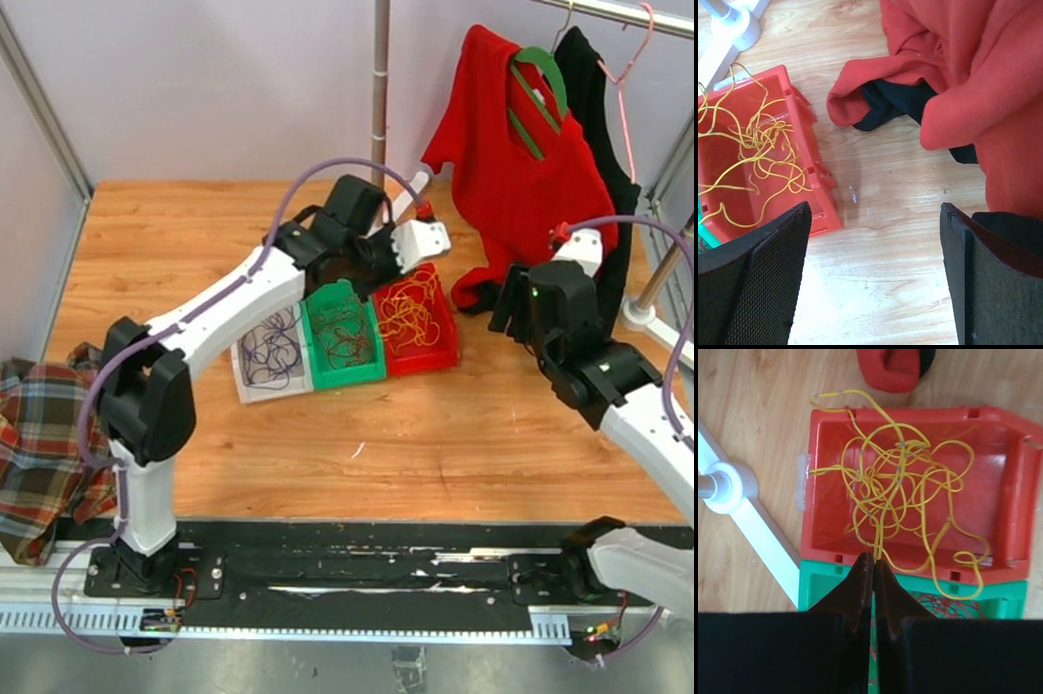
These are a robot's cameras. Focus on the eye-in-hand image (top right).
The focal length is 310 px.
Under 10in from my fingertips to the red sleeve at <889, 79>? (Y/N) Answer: Y
